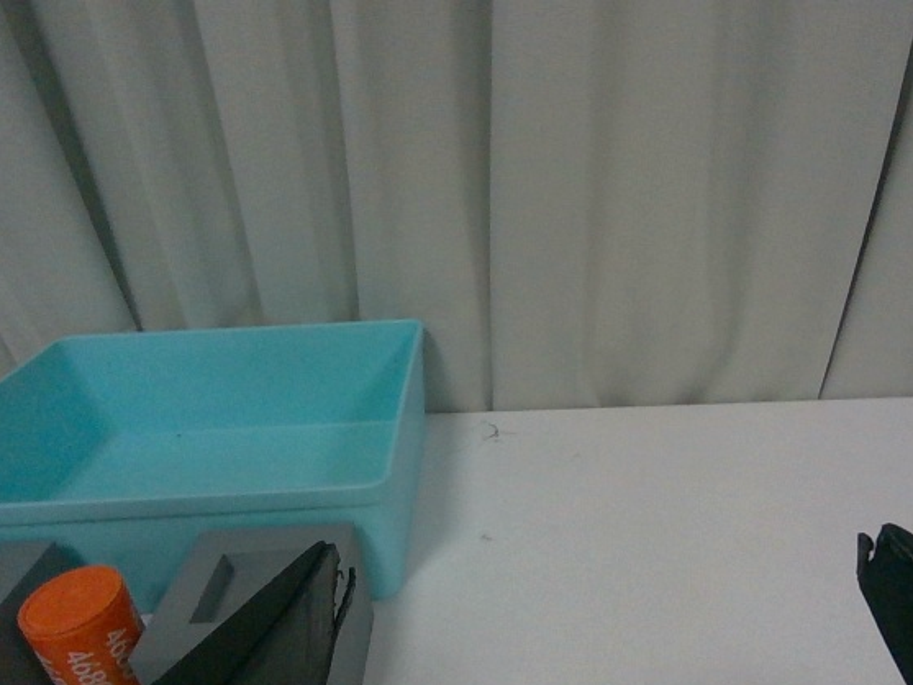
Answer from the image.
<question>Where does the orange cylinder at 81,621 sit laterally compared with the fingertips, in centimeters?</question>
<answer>22.6 centimeters left</answer>
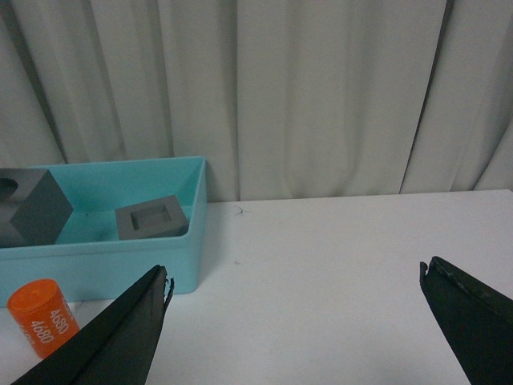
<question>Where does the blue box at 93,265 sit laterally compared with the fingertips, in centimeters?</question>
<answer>20.7 centimeters left</answer>
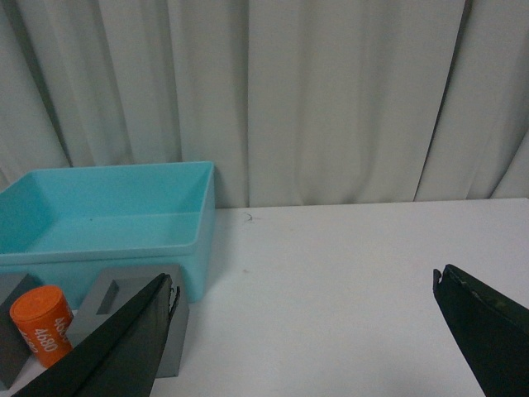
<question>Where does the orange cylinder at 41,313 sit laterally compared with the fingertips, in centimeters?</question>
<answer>22.6 centimeters left</answer>
